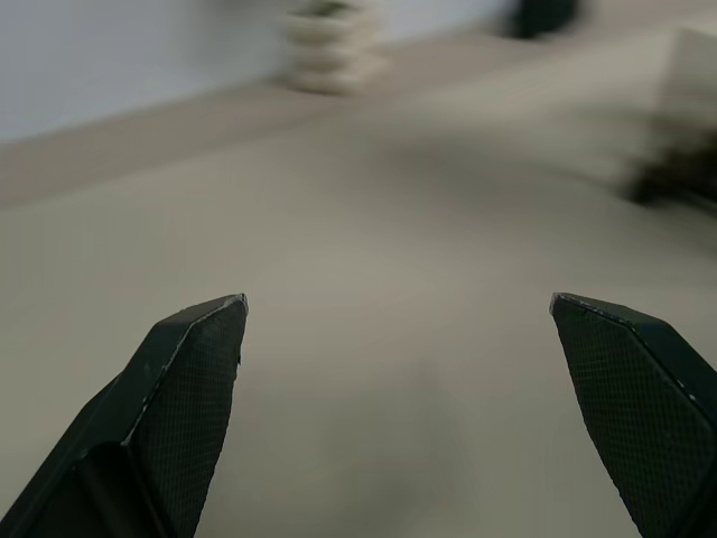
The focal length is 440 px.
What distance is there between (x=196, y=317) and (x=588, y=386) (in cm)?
7.7

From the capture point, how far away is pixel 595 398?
8.5cm

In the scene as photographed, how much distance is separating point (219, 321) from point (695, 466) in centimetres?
8.0

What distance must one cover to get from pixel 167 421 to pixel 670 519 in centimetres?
7.4

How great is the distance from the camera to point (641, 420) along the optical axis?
71 millimetres

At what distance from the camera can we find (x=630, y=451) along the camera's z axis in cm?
7.3

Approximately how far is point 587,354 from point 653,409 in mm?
22

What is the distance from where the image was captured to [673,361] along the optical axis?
0.067 meters

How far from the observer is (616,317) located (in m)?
0.079

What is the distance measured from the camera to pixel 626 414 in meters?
0.074

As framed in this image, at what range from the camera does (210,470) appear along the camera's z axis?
3.07 inches

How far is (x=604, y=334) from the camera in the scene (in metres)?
0.082

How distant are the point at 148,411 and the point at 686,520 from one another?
0.251 feet

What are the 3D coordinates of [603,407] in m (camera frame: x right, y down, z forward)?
(0.046, 0.026, 0.082)

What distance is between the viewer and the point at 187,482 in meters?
0.069

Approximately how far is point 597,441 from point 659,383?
0.024 metres

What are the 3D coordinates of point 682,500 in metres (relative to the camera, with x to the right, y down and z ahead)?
(0.046, 0.032, 0.061)

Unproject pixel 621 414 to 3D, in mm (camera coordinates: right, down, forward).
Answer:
(46, 25, 76)

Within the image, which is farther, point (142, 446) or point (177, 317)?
point (177, 317)
